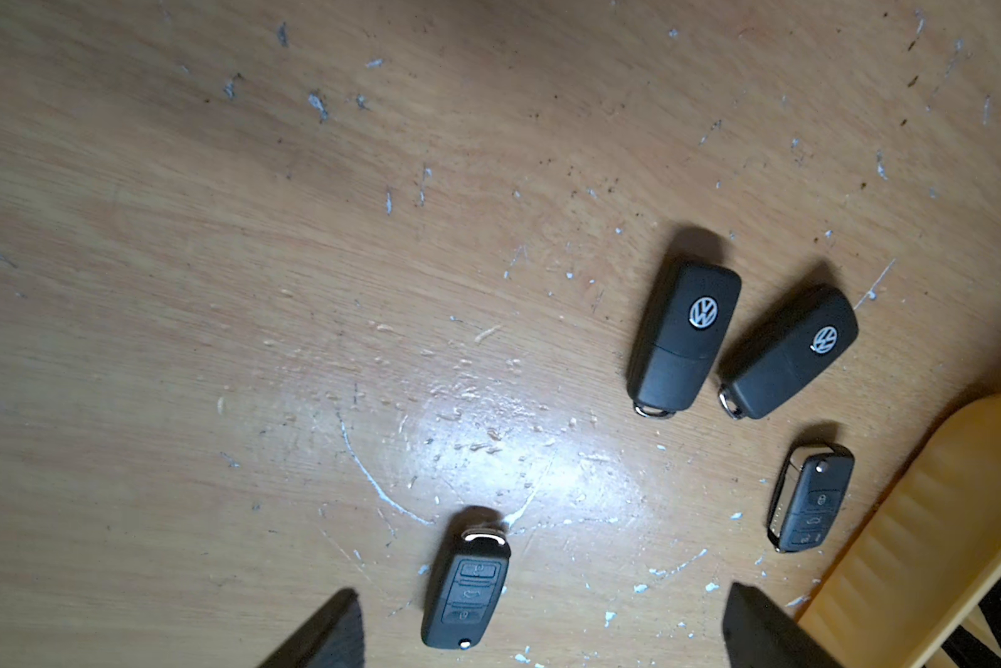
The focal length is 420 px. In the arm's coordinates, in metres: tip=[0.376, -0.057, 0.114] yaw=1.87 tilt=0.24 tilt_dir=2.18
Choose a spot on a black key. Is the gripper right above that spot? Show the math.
Black key: pixel (465, 594)
Where the gripper would land: (484, 396)
Error right in the image ≈ -0.017 m
Error up in the image ≈ -0.094 m
Image right, in the arm's axes = (cos(yaw), sin(yaw)) = (cos(1.87), sin(1.87)) = (-0.295, 0.956)
Image up, in the arm's axes = (-sin(yaw), cos(yaw)) = (-0.956, -0.295)
Move = error right × image right + error up × image up = -0.017 × (-0.295, 0.956) + (-0.094) × (-0.956, -0.295) = (0.095, 0.011) m
Goal = tip + move = (0.376, -0.057) + (0.095, 0.011) = (0.471, -0.046) m
Length of the move = √(0.095² + 0.011²) = 0.096 m
Lined up (within 0.02 m)? 0.096 ≥ 0.02, so no
